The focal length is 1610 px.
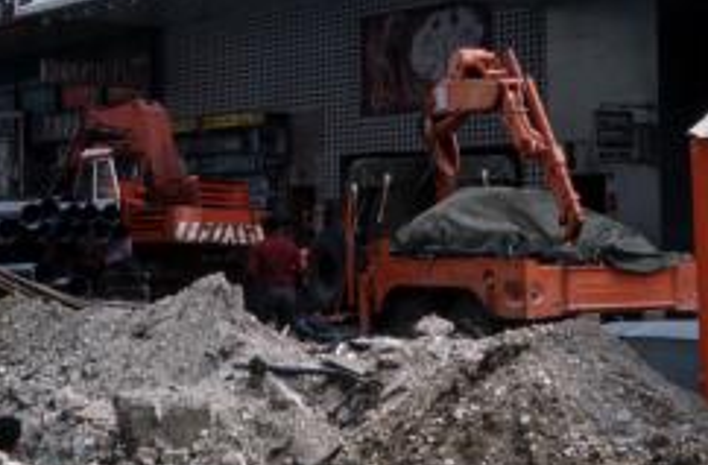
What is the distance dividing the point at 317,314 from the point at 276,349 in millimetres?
3833

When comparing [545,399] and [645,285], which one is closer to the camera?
[545,399]

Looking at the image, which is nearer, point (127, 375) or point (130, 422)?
point (130, 422)

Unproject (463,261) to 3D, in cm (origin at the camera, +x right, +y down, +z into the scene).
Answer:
(105, 28, 1550)

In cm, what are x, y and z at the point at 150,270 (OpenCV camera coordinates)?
(-272, 51, 2150)

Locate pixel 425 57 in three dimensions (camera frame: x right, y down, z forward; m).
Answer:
(1.20, -2.95, 26.95)

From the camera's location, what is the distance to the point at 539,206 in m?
16.0

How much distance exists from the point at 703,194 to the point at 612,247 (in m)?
5.25

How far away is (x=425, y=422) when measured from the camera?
956cm

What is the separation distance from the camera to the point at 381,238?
55.6 ft

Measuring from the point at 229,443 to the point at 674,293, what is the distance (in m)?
7.22

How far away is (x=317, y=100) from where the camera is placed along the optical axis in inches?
1164

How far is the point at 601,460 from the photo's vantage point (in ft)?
28.8

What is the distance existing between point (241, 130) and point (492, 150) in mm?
7801

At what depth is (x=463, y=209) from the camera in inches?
625

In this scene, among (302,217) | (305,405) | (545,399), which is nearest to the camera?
(545,399)

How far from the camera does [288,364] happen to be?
39.7 feet

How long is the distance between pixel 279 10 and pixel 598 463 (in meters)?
22.5

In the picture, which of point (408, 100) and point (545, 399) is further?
point (408, 100)

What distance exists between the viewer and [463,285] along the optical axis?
50.8 ft

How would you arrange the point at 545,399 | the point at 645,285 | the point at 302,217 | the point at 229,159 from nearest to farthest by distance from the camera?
the point at 545,399 < the point at 645,285 < the point at 302,217 < the point at 229,159

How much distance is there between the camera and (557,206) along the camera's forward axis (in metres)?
16.1

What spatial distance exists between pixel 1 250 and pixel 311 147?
8082 millimetres
